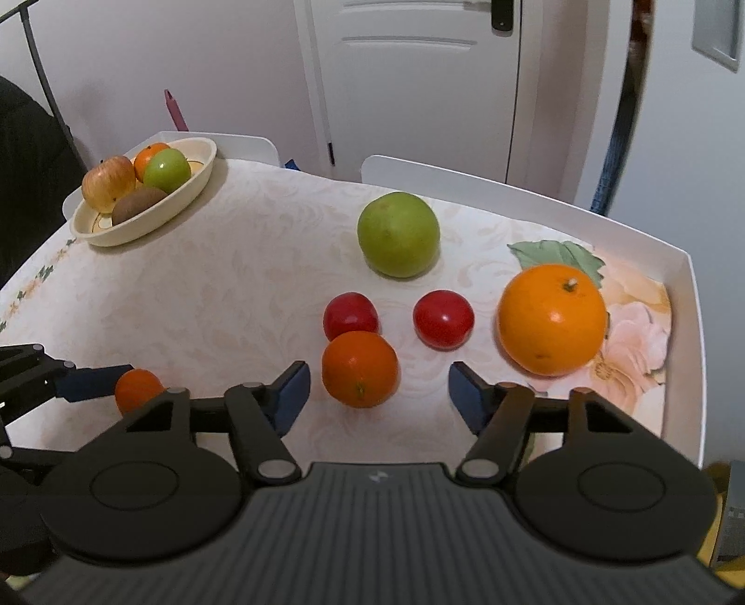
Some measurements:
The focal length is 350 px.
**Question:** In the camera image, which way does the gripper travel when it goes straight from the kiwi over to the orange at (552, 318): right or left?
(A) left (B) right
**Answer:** B

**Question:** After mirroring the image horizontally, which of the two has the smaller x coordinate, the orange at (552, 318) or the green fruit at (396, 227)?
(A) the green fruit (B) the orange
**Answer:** B

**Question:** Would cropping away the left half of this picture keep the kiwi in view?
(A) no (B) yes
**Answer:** A

